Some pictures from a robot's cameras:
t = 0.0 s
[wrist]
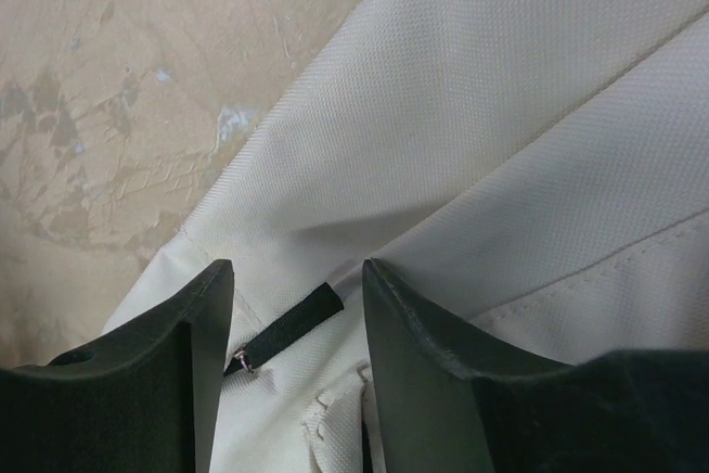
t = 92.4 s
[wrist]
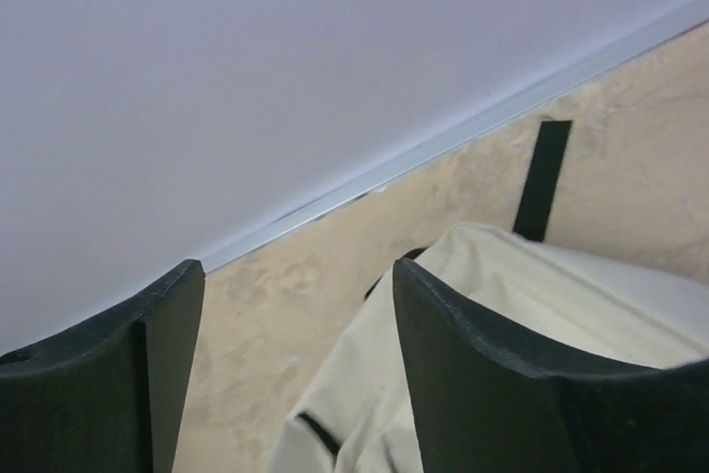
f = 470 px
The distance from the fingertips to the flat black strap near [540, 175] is 325 millimetres.
